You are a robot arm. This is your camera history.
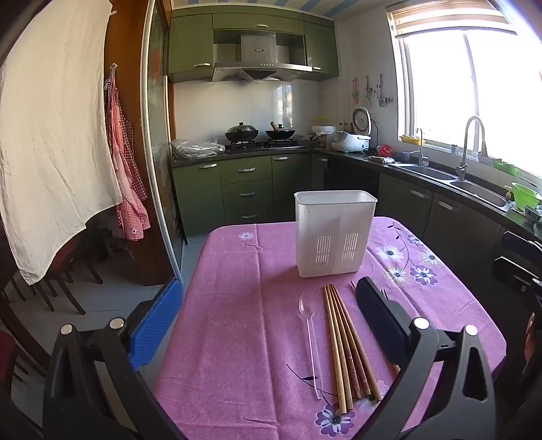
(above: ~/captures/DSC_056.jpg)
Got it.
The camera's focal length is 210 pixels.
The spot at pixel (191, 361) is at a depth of 23.5 cm.
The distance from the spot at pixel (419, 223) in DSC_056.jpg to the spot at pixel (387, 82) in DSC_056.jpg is 135.6 cm.
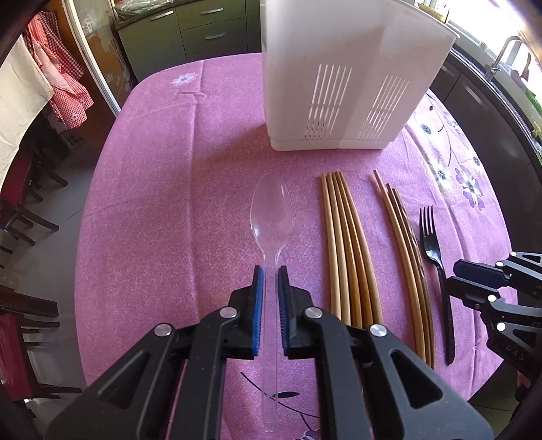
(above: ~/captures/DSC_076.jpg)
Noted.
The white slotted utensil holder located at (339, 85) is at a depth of 11.8 cm.
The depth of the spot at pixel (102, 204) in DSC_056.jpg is 88.3 cm.
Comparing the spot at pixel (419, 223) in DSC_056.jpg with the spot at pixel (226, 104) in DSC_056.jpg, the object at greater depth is the spot at pixel (226, 104) in DSC_056.jpg.
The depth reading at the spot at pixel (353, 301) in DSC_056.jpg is 33.0 cm.
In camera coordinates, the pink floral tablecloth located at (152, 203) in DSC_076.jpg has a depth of 17.2 cm.
